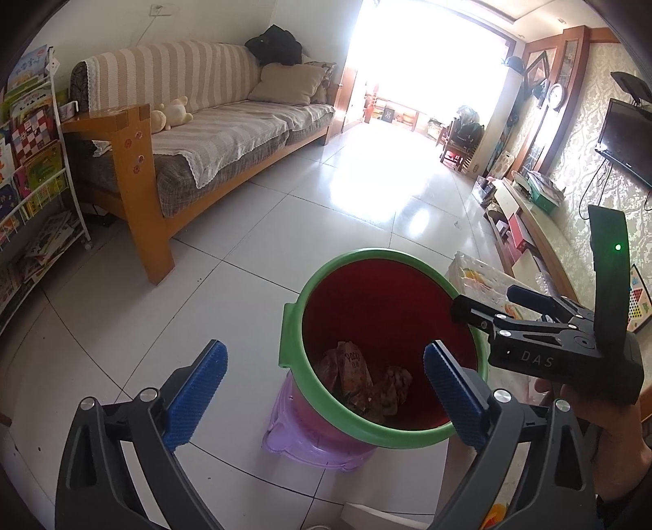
Prompt: How far apart are the purple stool located at x=310, y=444 and the paper ball located at x=393, y=385 in real space, point to point (inches)? Format: JSON
Response: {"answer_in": 7.0}

Prompt: Tell me the distance between the spot at pixel x=422, y=79 and the sofa located at x=224, y=122. I need it in inches. Format: JSON
Response: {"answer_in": 160.7}

Prompt: I'd like the distance from the camera to the paper ball located at x=393, y=385. I need it in inches. Format: JSON
Response: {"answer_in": 14.8}

Prompt: Which is further into the scene, the purple stool located at x=310, y=444 or the spot at pixel x=422, y=79? Format: JSON
Response: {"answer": "spot at pixel x=422, y=79"}

Prompt: which is nearer, the spot at pixel x=137, y=363 or the sofa located at x=224, y=122
Format: JSON
Response: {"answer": "spot at pixel x=137, y=363"}

Prompt: Estimate how far the wrapper located at x=355, y=367 lies from the spot at pixel x=388, y=294 in the physical scene. I need it in inches. Format: JSON
Response: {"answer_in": 5.5}

Prompt: Distance of the wrapper located at x=355, y=367 from the lens (inches)? Format: JSON
Response: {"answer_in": 15.8}

Prompt: Quick one: depth of the spot at pixel x=494, y=258 (inches)? Format: JSON
Response: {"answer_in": 54.4}

